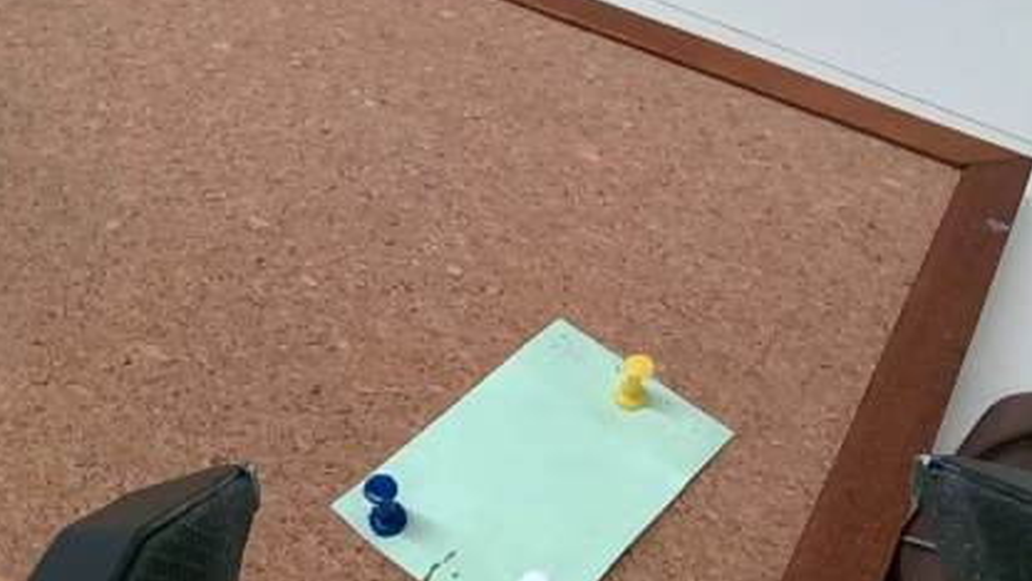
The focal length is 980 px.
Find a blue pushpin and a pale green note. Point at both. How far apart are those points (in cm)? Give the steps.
Blue pushpin: pixel (380, 490), depth: about 18.6 cm
Pale green note: pixel (534, 477), depth: about 20.4 cm
Difference in the image plane: about 3.0 cm
Depth difference = 20.4 - 18.6 = 1.8 cm
Total distance = sqrt(difference in the image plane^2 + depth difference^2) = sqrt(3.0^2 + 1.8^2) = 3.5 cm
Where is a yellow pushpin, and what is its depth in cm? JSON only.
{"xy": [633, 393], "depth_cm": 21.8}
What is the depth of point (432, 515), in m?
0.20
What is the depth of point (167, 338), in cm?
22.1
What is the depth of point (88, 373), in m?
0.21
